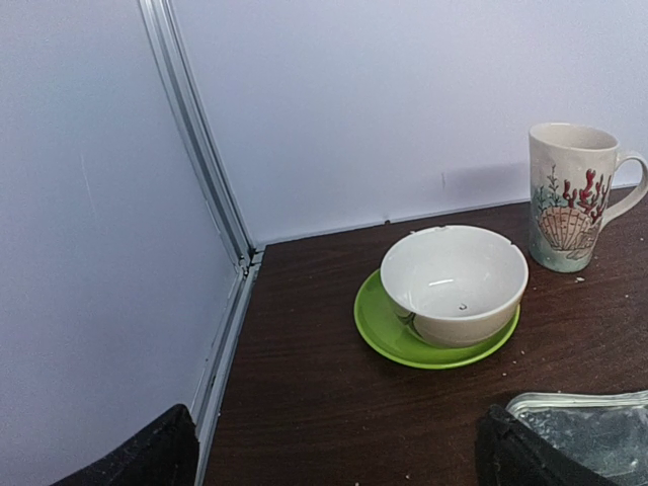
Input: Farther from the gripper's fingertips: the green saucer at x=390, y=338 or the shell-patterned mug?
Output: shell-patterned mug
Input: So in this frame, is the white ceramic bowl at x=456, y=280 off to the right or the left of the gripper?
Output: right
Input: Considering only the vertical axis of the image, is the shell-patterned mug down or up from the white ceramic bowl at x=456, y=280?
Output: up
